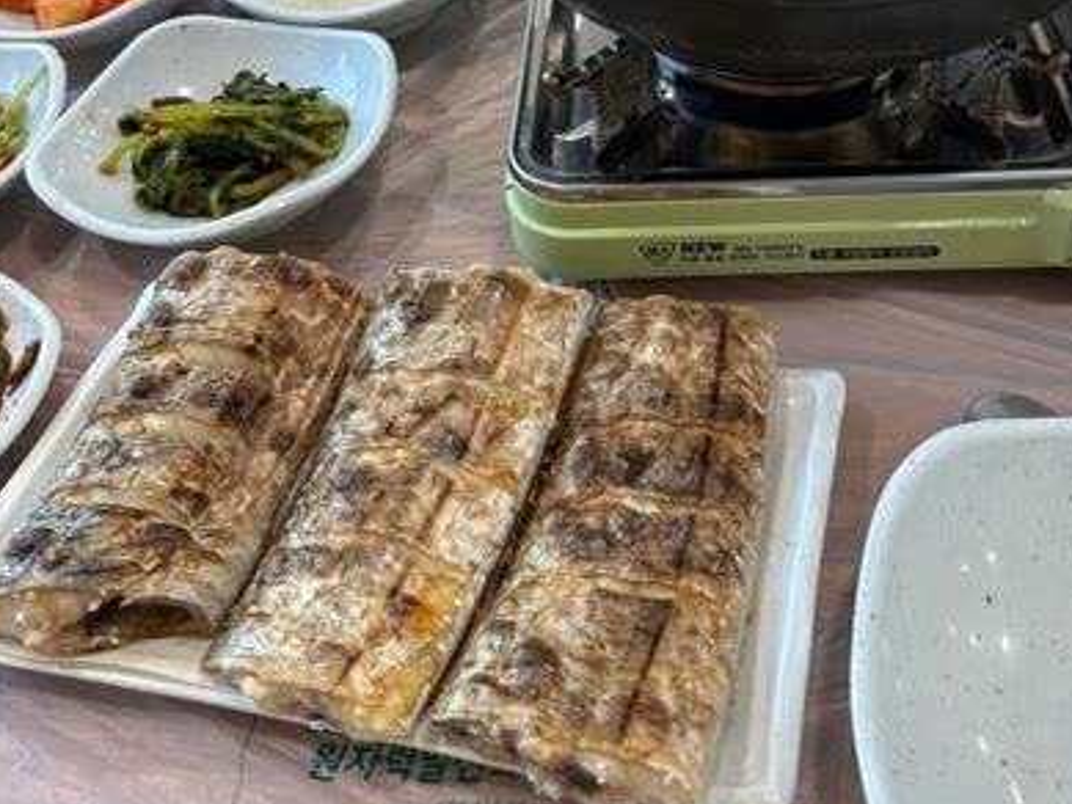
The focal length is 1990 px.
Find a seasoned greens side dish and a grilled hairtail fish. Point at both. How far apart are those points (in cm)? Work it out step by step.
Seasoned greens side dish: pixel (227, 144), depth: about 73.3 cm
Grilled hairtail fish: pixel (629, 568), depth: about 57.4 cm
Offset in the image plane: about 19.5 cm
Depth offset = 73.3 - 57.4 = 15.9 cm
Straight-line distance = sqrt(offset in the image plane^2 + depth offset^2) = sqrt(19.5^2 + 15.9^2) = 25.2 cm
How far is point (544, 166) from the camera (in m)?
0.67
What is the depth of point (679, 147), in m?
0.68
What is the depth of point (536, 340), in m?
0.64
